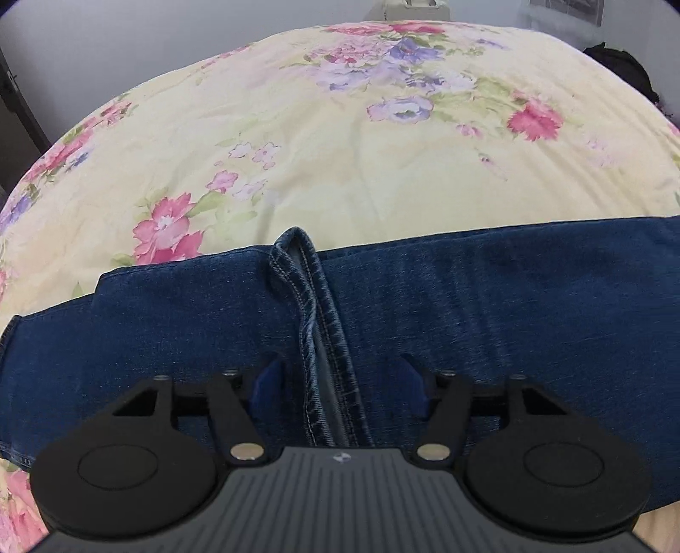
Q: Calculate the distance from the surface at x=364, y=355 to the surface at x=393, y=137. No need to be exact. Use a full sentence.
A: A straight line from the surface at x=364, y=355 to the surface at x=393, y=137 would be 24 cm long.
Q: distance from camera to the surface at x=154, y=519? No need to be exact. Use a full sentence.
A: The camera sees the surface at x=154, y=519 at a depth of 4 cm.
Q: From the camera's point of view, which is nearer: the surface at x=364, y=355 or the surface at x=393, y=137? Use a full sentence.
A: Between the surface at x=364, y=355 and the surface at x=393, y=137, the lens is nearest to the surface at x=364, y=355.
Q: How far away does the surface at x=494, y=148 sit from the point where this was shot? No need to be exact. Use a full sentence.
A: The depth at the surface at x=494, y=148 is 29 cm.
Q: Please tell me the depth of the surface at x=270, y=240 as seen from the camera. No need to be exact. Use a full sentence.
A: The camera sees the surface at x=270, y=240 at a depth of 25 cm.
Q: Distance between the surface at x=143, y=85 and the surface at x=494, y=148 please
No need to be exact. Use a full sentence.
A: The distance of the surface at x=143, y=85 from the surface at x=494, y=148 is about 93 cm.
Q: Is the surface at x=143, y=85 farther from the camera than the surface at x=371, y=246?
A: Yes
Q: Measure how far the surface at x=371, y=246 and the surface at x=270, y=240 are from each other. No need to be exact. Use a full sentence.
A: The distance from the surface at x=371, y=246 to the surface at x=270, y=240 is 9 cm.
